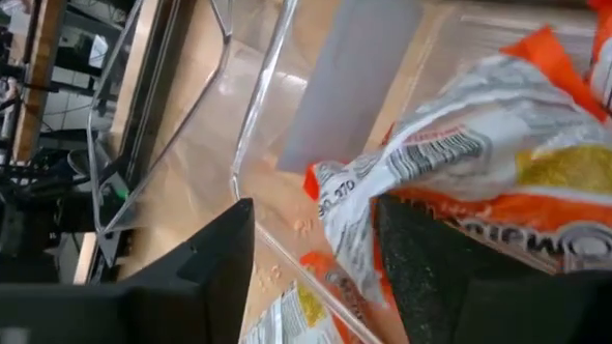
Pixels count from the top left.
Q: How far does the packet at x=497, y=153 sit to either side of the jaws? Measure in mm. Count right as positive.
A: +55
